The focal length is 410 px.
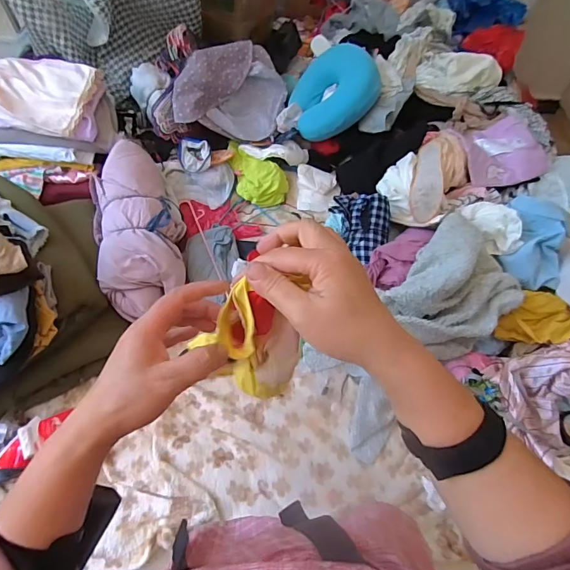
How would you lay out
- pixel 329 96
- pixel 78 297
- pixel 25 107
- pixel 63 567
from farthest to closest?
pixel 329 96
pixel 25 107
pixel 78 297
pixel 63 567

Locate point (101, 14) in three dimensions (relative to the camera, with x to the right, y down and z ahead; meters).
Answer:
(-0.483, -0.713, 1.041)

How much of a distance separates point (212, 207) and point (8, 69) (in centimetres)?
60.2

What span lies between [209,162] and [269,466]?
2.490ft

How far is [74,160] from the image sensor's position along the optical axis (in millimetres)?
1030

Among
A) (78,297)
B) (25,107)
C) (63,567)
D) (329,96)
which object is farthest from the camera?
(329,96)

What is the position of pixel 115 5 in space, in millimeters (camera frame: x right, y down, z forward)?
(-452, -746, 1054)

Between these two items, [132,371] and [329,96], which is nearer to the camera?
[132,371]

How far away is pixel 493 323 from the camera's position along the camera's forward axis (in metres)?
0.814

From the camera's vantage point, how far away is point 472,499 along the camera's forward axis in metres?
0.307

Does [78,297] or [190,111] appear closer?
[78,297]

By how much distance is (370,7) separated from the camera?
1.339 m

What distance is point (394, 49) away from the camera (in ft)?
3.886

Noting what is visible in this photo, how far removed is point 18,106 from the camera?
3.181 feet

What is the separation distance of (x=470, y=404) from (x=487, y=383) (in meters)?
0.609

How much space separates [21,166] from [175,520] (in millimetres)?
918

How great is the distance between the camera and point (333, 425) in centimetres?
85.5

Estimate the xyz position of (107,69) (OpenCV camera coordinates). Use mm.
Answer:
(-526, -639, 1184)

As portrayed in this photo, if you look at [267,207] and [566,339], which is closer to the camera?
[566,339]

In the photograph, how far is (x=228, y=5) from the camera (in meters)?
1.206

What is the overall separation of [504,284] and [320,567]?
2.242ft

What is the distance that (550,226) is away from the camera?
2.921 feet

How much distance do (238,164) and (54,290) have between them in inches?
23.05
